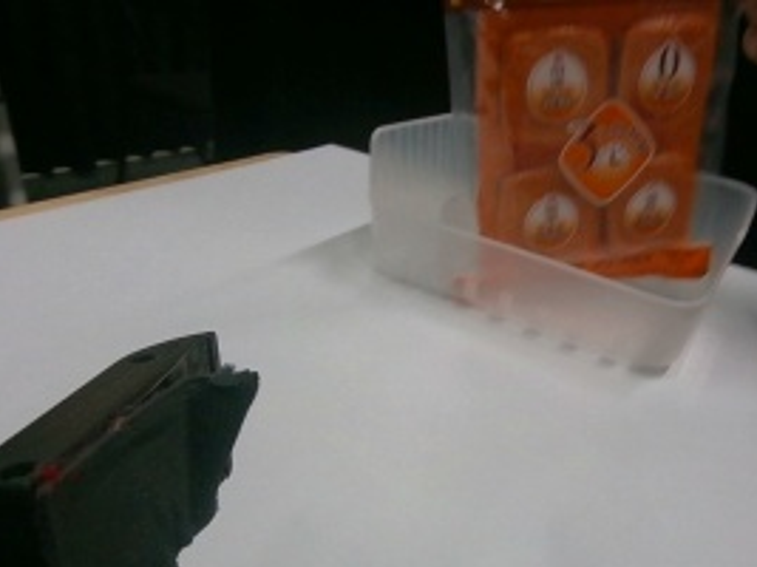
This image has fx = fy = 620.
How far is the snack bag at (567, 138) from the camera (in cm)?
37.0
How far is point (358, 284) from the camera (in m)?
0.411
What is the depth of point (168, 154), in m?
2.479
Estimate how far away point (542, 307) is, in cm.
37.4
